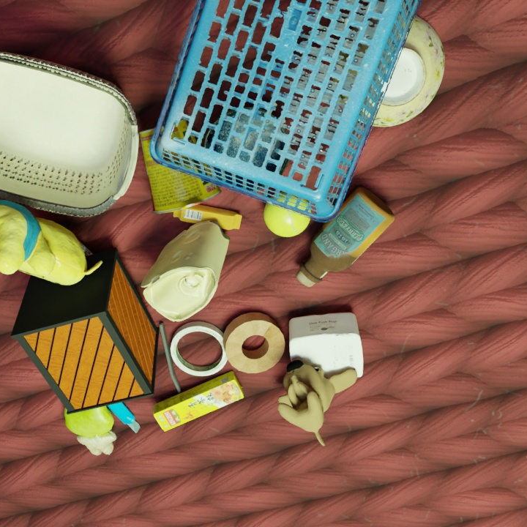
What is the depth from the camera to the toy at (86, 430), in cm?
115.4
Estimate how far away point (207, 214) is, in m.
0.968
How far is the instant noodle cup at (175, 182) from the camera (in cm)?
91.9
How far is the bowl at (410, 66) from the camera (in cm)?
84.8
